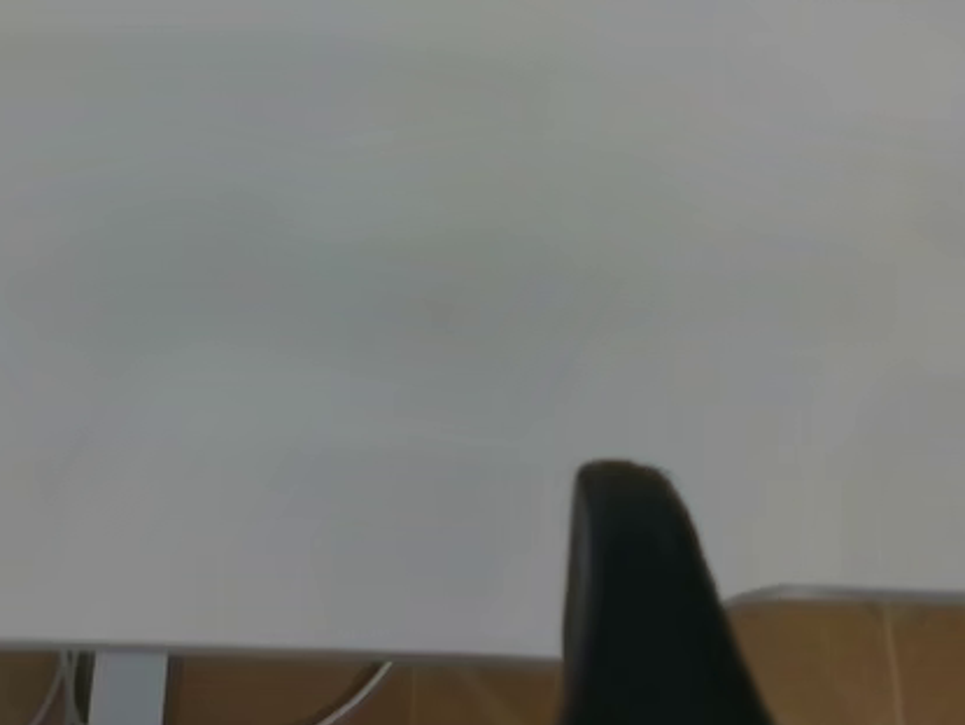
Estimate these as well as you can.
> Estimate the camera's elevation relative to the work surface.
approximately 48.4 centimeters
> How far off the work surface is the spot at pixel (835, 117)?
approximately 0.0 centimeters
